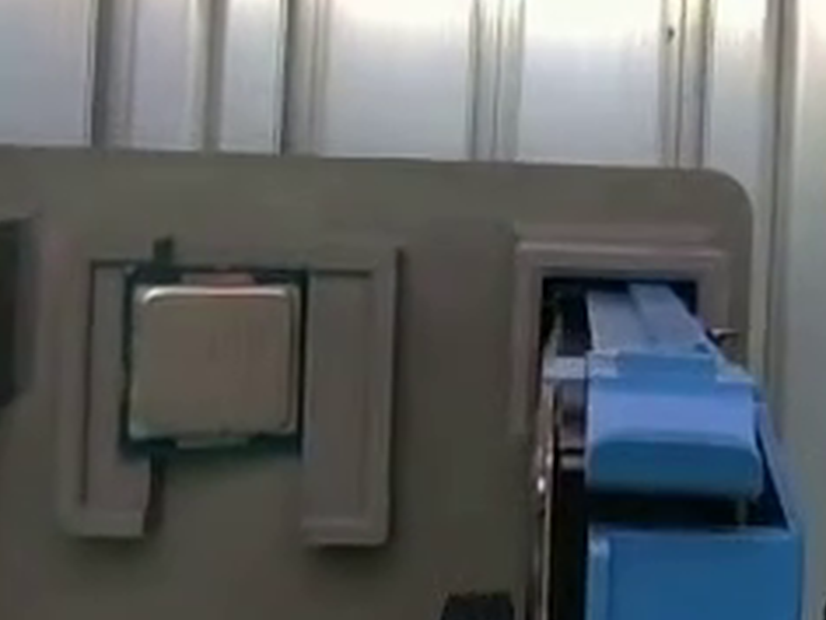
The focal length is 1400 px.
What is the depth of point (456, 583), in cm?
28.0
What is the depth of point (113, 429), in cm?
27.4
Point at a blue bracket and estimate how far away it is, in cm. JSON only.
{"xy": [687, 593], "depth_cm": 13.1}
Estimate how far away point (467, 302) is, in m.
0.282
